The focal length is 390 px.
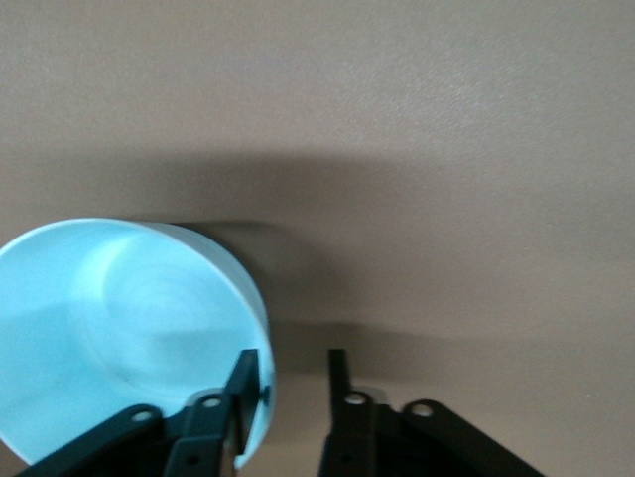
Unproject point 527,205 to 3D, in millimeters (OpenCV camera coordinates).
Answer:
(87, -15, 161)

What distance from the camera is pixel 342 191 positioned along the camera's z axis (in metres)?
0.165

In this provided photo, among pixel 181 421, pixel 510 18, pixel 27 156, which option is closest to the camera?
pixel 181 421

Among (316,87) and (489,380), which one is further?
(489,380)

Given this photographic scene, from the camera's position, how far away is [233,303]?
0.591ft

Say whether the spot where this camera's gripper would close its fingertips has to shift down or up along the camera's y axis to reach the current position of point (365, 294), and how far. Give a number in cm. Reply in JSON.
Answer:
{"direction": "up", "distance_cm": 3.5}

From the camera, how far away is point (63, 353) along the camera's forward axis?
178 millimetres

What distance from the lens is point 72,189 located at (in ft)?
0.561

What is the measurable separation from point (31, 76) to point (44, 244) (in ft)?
0.246

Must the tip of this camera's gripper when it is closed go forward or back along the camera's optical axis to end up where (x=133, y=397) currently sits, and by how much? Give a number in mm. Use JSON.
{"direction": "forward", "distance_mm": 27}

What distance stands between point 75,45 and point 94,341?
13.4 cm

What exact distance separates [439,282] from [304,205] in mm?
69

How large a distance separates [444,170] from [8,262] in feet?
0.572

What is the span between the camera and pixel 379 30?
150 millimetres

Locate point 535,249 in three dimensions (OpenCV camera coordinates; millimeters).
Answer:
(93, 4, 165)

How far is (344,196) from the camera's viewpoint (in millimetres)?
165

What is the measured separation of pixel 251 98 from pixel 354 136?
0.045 m

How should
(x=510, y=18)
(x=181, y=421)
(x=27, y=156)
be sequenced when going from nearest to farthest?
(x=181, y=421)
(x=510, y=18)
(x=27, y=156)

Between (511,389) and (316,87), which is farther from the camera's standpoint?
(511,389)

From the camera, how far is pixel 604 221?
0.526 feet

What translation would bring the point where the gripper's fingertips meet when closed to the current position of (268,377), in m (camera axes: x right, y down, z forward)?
(-0.010, -0.006, -0.013)

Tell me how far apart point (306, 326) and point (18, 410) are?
0.416ft

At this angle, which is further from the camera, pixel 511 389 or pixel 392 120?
pixel 511 389

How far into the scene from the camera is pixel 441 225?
0.542ft

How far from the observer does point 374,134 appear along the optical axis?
0.159m

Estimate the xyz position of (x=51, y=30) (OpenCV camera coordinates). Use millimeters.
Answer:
(-111, -87, 157)

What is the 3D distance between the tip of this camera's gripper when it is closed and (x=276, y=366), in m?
0.025
